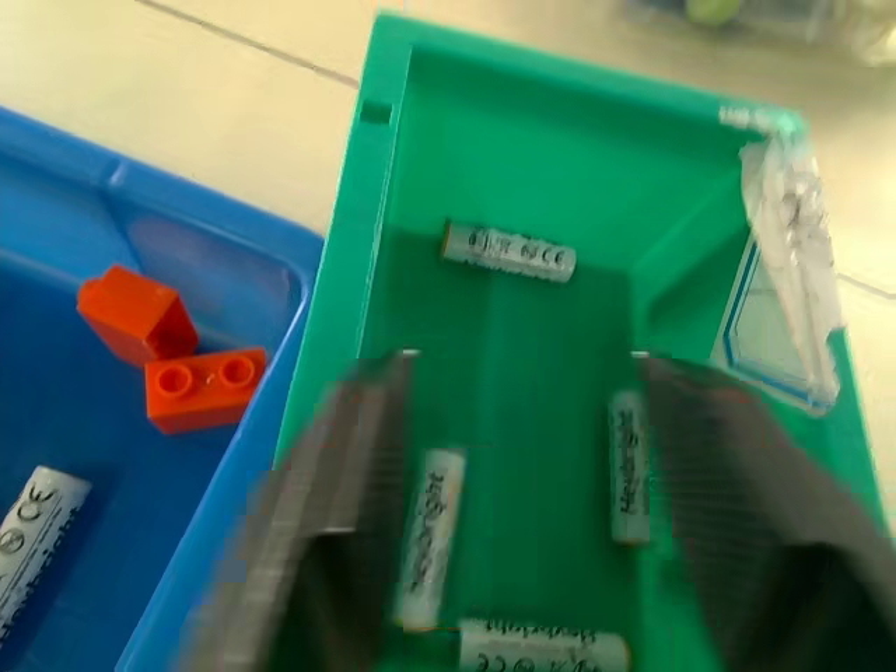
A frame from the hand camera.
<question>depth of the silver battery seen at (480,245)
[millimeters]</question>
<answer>About 209mm</answer>
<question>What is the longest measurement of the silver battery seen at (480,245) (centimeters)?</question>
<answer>About 5.2cm</answer>
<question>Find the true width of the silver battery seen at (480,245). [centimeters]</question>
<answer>About 1.4cm</answer>
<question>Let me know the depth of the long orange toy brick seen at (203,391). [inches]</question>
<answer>About 6.1in</answer>
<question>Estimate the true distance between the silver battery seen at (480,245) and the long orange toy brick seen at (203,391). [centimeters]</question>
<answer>About 10.9cm</answer>
